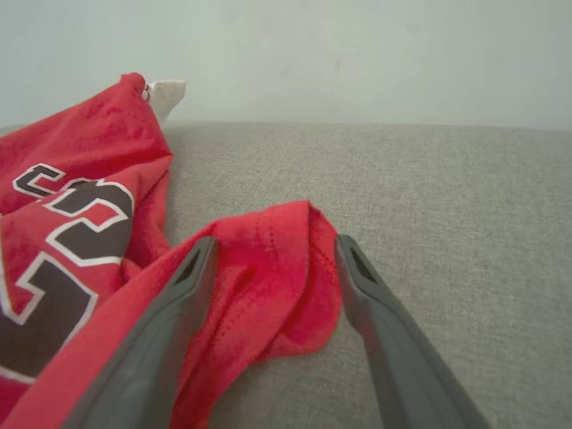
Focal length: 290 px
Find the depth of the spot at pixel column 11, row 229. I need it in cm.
13cm
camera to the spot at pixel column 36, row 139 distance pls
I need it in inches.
8in
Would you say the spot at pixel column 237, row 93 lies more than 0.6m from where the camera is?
no
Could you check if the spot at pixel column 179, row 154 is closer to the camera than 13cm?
no
